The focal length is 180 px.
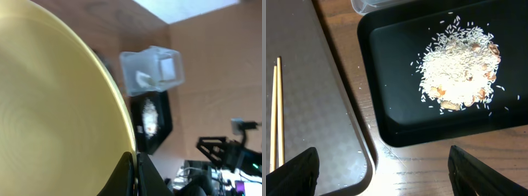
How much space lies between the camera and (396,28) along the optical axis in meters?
0.270

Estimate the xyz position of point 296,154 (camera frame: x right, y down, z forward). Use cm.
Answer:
(-17.2, 9.7, 28.8)

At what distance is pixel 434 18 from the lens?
0.268m

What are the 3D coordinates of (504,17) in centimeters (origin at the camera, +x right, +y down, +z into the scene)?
(15.4, -11.5, 26.7)

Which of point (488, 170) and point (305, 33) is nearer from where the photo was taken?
point (488, 170)

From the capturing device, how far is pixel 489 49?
0.268 meters

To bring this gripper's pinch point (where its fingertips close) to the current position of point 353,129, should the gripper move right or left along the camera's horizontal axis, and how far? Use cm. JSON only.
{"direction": "left", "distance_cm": 6.1}

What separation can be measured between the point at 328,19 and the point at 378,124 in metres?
0.184

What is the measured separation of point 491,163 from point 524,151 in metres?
0.051

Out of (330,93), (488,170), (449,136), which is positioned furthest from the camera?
(330,93)

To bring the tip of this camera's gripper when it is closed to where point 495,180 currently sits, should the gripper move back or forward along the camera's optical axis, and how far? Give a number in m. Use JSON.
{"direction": "back", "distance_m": 0.030}

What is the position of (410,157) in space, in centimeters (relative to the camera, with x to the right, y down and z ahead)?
(2.1, 9.5, 28.6)

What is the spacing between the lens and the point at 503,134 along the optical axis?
28.3 centimetres

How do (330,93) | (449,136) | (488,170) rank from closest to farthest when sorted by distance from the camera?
1. (488,170)
2. (449,136)
3. (330,93)

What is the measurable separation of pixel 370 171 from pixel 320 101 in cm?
14.1

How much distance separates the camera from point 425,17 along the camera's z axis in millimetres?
268

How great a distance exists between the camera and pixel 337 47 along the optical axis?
0.273 m

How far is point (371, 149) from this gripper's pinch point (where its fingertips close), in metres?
0.200

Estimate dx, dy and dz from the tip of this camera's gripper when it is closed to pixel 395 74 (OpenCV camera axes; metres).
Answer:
(0.007, -0.071, 0.181)

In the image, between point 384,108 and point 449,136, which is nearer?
point 449,136

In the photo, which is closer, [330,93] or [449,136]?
[449,136]

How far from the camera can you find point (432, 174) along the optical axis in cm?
28.8

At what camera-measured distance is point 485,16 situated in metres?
0.267

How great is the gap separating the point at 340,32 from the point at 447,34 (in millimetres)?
163

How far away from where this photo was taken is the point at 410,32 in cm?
27.0

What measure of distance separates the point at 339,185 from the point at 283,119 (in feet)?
0.484

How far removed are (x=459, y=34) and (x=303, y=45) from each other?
0.243m
